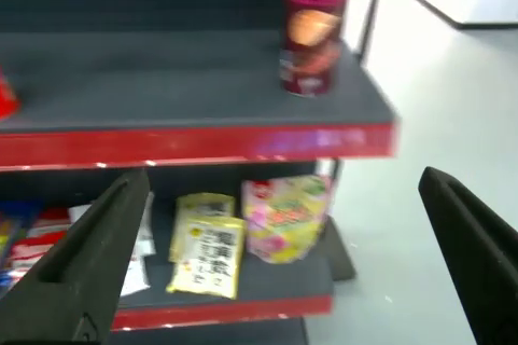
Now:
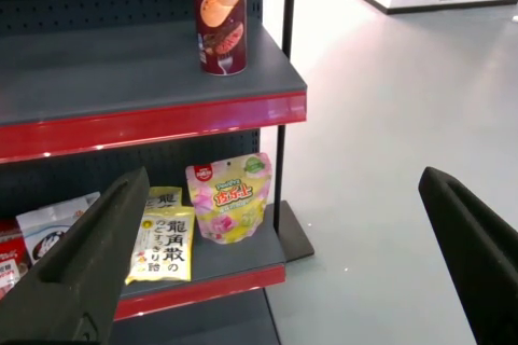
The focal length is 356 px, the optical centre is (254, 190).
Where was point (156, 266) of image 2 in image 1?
[200, 278]
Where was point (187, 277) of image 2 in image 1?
[232, 294]
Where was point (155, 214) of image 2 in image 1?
[204, 222]
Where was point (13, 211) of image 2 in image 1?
[68, 201]
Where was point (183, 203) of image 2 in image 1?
[234, 214]
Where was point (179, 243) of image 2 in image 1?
[225, 256]
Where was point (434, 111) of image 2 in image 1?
[502, 139]
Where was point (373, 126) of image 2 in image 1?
[432, 148]
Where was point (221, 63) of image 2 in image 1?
[306, 83]
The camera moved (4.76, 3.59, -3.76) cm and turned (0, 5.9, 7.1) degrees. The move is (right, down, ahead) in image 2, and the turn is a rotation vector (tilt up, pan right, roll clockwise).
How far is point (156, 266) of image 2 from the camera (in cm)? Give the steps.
Match in image 1: (200, 278)
Lens distortion: small
Without the rotation = (200, 278) rotated by (0, -5.9, -7.1) degrees = (174, 288)
Shift in y = 288 - 266 = 22 px
Pixels from centre = 288 - 190 = 98 px
Depth = (focal length × move down - pixels from centre × move ahead) / shift = (356 × 3.59 - 98 × (-3.76)) / 22 = (1278.04 - (-368.48)) / 22 = 1646.52 / 22 = 74.8 cm
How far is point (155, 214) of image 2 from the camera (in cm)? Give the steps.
Match in image 1: (204, 222)
Lens distortion: small
Without the rotation = (204, 222) rotated by (0, -5.9, -7.1) degrees = (170, 231)
Shift in y = 231 - 214 = 17 px
Pixels from centre = 231 - 190 = 41 px
Depth = (focal length × move down - pixels from centre × move ahead) / shift = (356 × 3.59 - 41 × (-3.76)) / 17 = (1278.04 - (-154.16)) / 17 = 1432.2 / 17 = 84.2 cm
